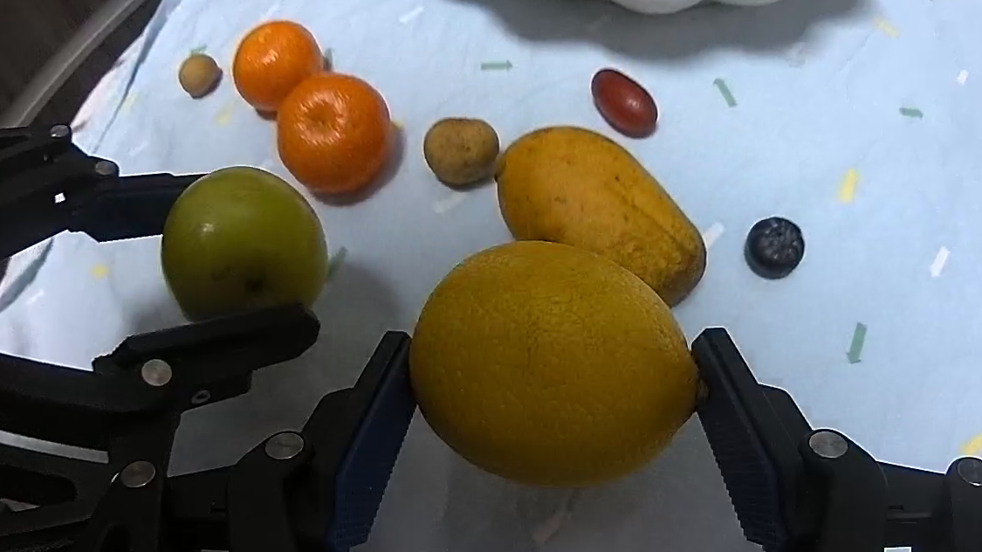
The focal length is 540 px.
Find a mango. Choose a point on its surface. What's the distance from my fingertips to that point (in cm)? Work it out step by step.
Where the fingertips would meet: at (558, 347), depth ≈ 12.9 cm
Mango: at (568, 183), depth ≈ 16.3 cm
Ahead = object depth - fingertip depth = 16.3 - 12.9 = 3.4 cm
Right of the fingertips ≈ 0.3 cm
Down from the fingertips ≈ -4.1 cm
Total distance = √(ahead² + right² + down²) = √(3.4² + 0.3² + (-4.1)²) = 5.3 cm
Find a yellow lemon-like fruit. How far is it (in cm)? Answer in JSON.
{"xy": [553, 369], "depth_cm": 9.0}
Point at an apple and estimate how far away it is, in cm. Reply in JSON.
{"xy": [243, 239], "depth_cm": 11.7}
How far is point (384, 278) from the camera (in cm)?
18.7
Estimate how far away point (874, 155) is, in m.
0.20
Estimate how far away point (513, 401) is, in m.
0.09
